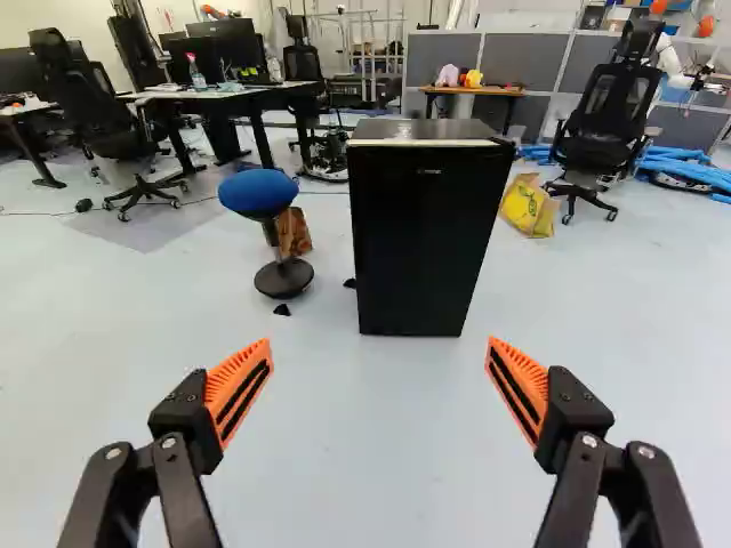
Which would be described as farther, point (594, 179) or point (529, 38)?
point (529, 38)

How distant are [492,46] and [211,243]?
329.9 cm

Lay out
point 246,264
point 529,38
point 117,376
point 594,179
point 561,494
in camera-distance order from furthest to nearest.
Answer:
1. point 529,38
2. point 594,179
3. point 246,264
4. point 117,376
5. point 561,494

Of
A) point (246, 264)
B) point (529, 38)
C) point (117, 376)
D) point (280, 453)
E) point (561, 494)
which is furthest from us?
point (529, 38)

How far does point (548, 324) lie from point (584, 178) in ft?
5.175

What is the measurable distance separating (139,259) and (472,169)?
1993 mm

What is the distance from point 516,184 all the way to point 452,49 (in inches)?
78.22

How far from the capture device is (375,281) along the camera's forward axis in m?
1.025

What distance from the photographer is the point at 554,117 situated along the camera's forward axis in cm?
298.6

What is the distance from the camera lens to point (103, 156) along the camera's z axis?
79.37 inches

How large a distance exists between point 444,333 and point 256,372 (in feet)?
3.606

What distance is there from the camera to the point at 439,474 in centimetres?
80.9

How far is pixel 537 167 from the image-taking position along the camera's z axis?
2.965 meters

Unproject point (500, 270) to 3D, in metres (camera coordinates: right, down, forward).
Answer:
(0.715, -0.088, 1.575)

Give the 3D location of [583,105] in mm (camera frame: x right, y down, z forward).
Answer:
(1377, -1202, 1787)

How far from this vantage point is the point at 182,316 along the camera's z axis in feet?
4.301

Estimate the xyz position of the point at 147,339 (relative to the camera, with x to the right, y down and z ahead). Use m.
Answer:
(-1.023, 0.243, 1.203)

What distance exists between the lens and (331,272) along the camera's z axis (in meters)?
1.582

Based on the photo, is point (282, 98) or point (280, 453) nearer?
point (280, 453)

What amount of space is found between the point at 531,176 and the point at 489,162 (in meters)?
1.684

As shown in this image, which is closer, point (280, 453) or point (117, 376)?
point (280, 453)

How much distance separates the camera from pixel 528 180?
2009 millimetres

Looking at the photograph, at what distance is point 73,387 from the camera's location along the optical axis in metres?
1.018
